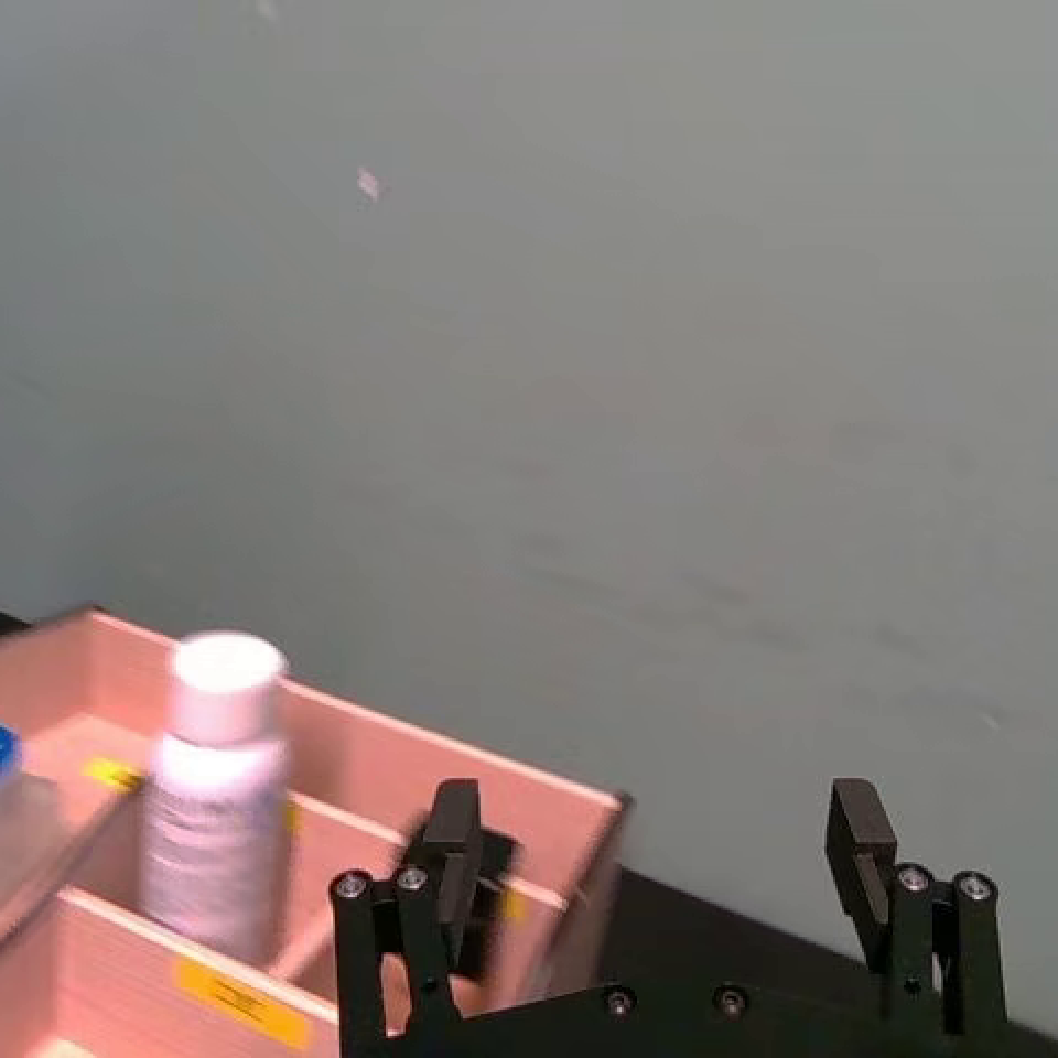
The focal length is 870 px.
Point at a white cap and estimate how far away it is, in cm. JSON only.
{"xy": [228, 673], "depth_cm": 28.3}
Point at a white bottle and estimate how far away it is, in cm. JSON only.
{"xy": [217, 783], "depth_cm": 28.2}
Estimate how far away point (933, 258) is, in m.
0.41
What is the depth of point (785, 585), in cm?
46.9
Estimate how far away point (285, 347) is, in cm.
54.0
